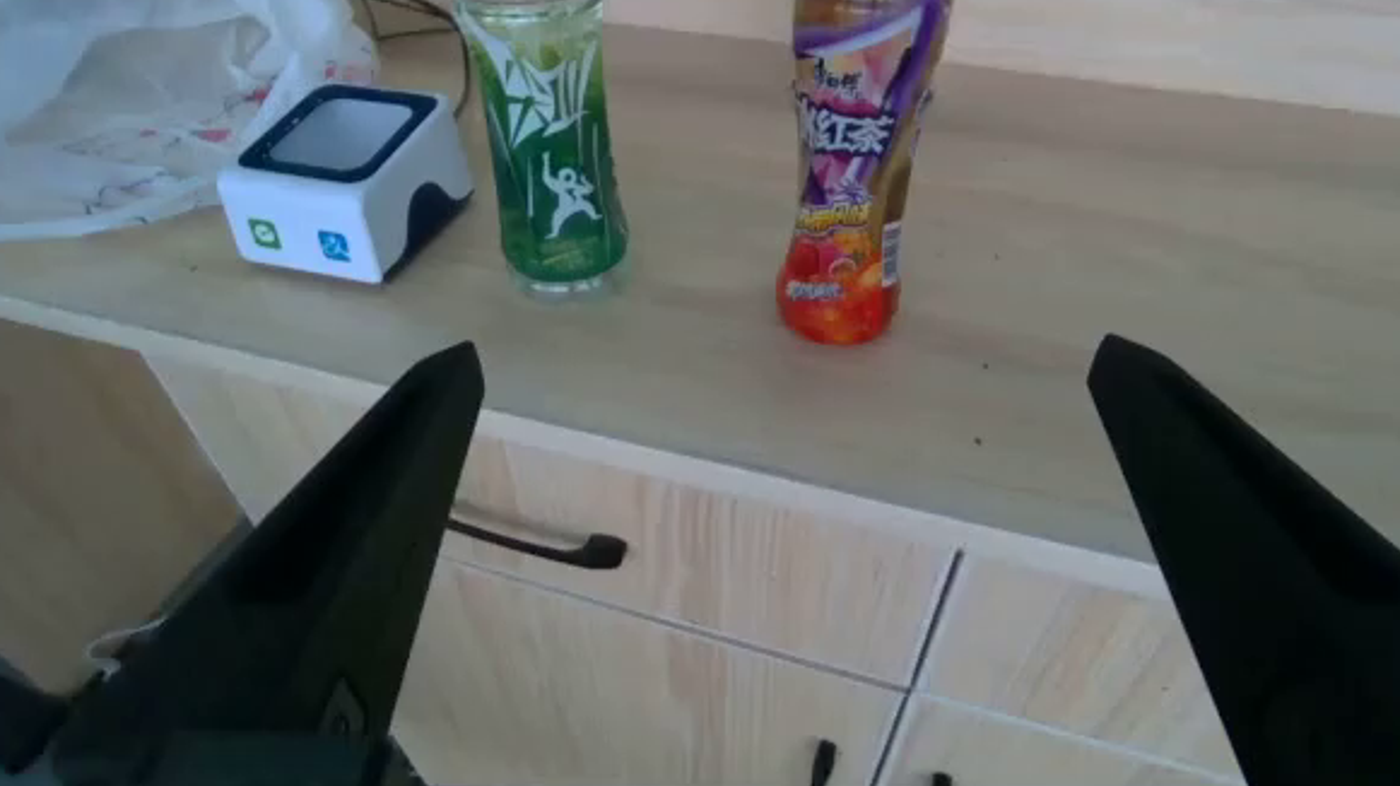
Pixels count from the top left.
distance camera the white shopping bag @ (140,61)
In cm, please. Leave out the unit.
64
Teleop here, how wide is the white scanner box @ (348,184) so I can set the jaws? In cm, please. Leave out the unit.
14
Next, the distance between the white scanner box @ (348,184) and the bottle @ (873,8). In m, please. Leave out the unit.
0.29
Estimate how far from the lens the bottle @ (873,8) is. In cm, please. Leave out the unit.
29
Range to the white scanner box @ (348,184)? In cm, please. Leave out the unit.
41
